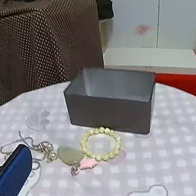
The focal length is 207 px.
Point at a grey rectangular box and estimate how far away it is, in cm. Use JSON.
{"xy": [111, 101], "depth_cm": 31.5}
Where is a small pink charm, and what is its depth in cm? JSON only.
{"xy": [88, 164], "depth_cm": 28.5}
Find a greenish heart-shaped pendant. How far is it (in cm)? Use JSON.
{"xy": [69, 155], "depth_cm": 29.6}
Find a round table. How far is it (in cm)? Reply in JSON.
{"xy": [181, 155], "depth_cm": 29.1}
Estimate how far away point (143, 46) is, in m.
1.492
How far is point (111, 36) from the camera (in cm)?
148.7
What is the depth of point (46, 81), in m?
0.788
